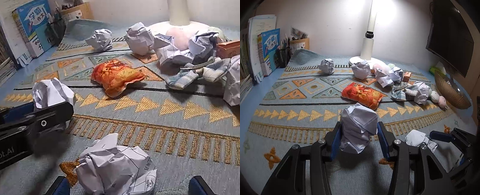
Measured from the camera, the closer of the ball near (51, 94) and the small orange box near (232, 47) is the ball.
The spot at (130, 48) sits 28.9 centimeters from the camera.
The estimated depth of the spot at (179, 173) from the camera is 11.2 centimeters.
The camera sees the spot at (79, 137) at a depth of 17.2 centimeters.
When the spot at (212, 92) and the spot at (164, 17) are compared by camera distance, the farther is the spot at (164, 17).
The actual distance between the ball near (51, 94) and the small orange box near (232, 47) is close to 22.8 centimeters.
The spot at (124, 160) appears at a camera distance of 9.8 centimeters.
From the lens, the spot at (86, 151) is about 10.5 centimeters away.
